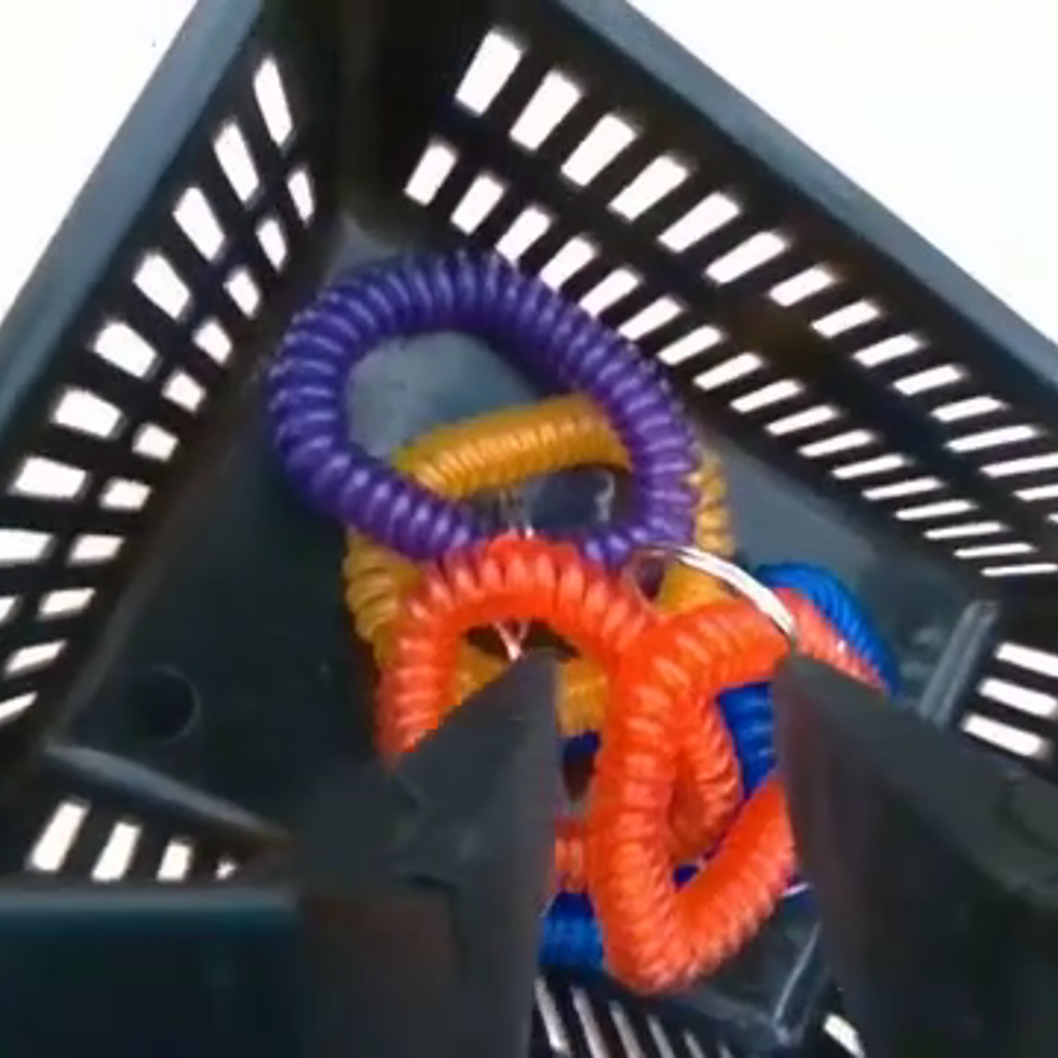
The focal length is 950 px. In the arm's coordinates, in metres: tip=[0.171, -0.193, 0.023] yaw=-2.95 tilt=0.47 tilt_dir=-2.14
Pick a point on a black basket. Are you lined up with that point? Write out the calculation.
Black basket: at (86, 630)
Going straight down, the gripper lands at: (664, 699)
Gap right in the image ~ -0.066 m
Gap up in the image ~ 0.007 m
Image right, in the arm's axes = (cos(yaw), sin(yaw)) = (cos(-2.95), sin(-2.95)) = (-0.982, -0.190)
Image up, in the arm's axes = (-sin(yaw), cos(yaw)) = (0.190, -0.982)
Move = gap right * image right + gap up * image up = -0.066 * (-0.982, -0.190) + 0.007 * (0.190, -0.982) = (0.066, 0.006) m
Target = tip + move = (0.171, -0.193) + (0.066, 0.006) = (0.237, -0.187) m
Length of the move = sqrt(0.066**2 + 0.006**2) = 0.066 m
Lined up (within 0.02 m)? 0.066 >= 0.02, so no
